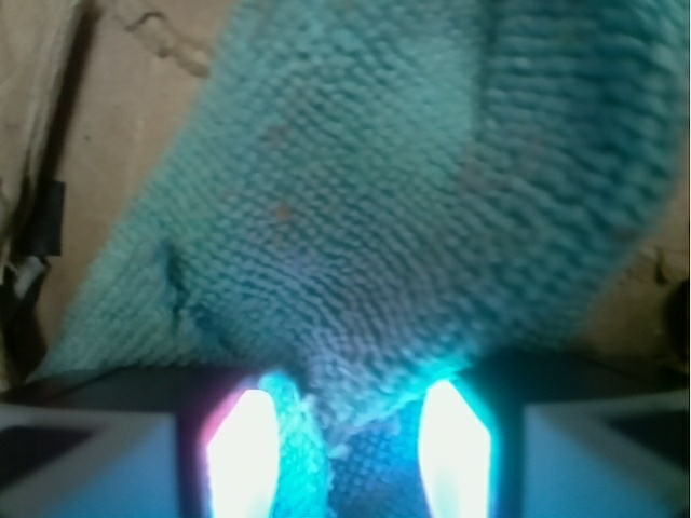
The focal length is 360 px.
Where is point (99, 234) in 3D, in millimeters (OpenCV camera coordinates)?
(-39, -5, 58)

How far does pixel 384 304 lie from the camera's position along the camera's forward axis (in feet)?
0.18

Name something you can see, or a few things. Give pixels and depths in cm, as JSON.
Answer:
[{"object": "blue cloth", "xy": [400, 194], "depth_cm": 5.2}]

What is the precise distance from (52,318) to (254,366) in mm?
39

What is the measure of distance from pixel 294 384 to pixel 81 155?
0.05 m

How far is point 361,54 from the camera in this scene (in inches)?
1.85

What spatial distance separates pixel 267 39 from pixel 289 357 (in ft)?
0.16

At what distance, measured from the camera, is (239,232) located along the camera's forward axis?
55mm

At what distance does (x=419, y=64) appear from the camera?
0.155 ft

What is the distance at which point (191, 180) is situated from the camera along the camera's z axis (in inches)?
2.13

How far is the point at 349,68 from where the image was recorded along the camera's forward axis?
1.88 inches

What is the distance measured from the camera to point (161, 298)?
0.06 meters

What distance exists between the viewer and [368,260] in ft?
0.18

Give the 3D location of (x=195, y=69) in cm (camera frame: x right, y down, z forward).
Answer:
(-2.0, -2.9, 5.1)

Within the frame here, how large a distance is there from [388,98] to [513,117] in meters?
0.02
